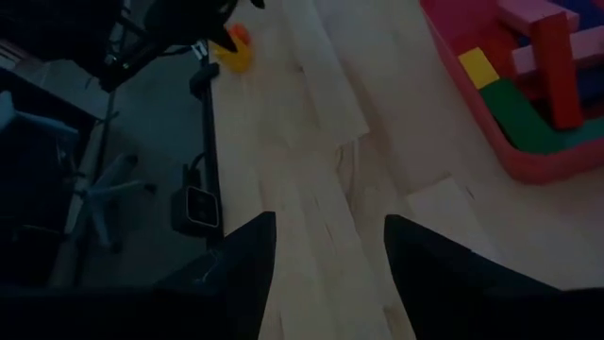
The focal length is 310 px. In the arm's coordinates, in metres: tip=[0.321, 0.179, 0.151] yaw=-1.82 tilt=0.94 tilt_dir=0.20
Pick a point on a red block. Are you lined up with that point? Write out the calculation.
Red block: pixel (550, 32)
Spot straight below the gripper: (426, 275)
Error right in the image ≈ 0.112 m
Error up in the image ≈ 0.139 m
Image right, in the arm's axes = (cos(yaw), sin(yaw)) = (cos(-1.82), sin(-1.82)) = (-0.247, -0.969)
Image up, in the arm's axes = (-sin(yaw), cos(yaw)) = (0.969, -0.247)
Move = error right · image right + error up · image up = 0.112 · (-0.247, -0.969) + 0.139 · (0.969, -0.247) = (0.107, -0.143) m
Target = tip + move = (0.321, 0.179) + (0.107, -0.143) = (0.428, 0.036) m
Length of the move = √(0.107² + (-0.143)²) = 0.179 m
Lined up (within 0.02 m)? 0.179 ≥ 0.02, so no
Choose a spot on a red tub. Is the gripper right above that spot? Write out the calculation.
Red tub: pixel (456, 17)
Spot straight below the gripper: (426, 275)
Error right in the image ≈ 0.067 m
Error up in the image ≈ 0.221 m
Image right, in the arm's axes = (cos(yaw), sin(yaw)) = (cos(-1.82), sin(-1.82)) = (-0.247, -0.969)
Image up, in the arm's axes = (-sin(yaw), cos(yaw)) = (0.969, -0.247)
Move = error right · image right + error up · image up = 0.067 · (-0.247, -0.969) + 0.221 · (0.969, -0.247) = (0.198, -0.120) m
Target = tip + move = (0.321, 0.179) + (0.198, -0.120) = (0.519, 0.059) m
Length of the move = √(0.198² + (-0.120)²) = 0.232 m
Lined up (within 0.02 m)? 0.232 ≥ 0.02, so no
